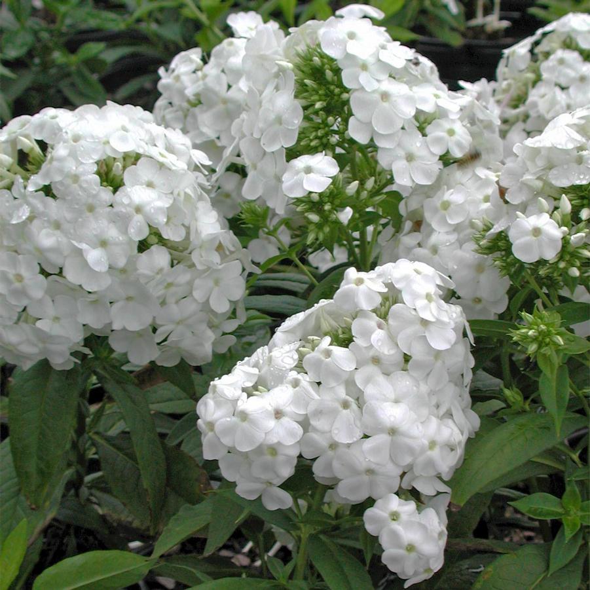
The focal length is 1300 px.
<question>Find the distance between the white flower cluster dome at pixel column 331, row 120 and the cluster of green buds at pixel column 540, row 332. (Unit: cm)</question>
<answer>14.0</answer>
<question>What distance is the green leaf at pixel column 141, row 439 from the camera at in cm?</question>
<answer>59.6</answer>
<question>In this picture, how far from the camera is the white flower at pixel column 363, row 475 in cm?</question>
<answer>49.9</answer>
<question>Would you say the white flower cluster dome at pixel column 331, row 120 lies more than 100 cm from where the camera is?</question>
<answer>no</answer>
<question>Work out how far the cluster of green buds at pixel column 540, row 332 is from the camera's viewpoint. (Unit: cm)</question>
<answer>50.2</answer>
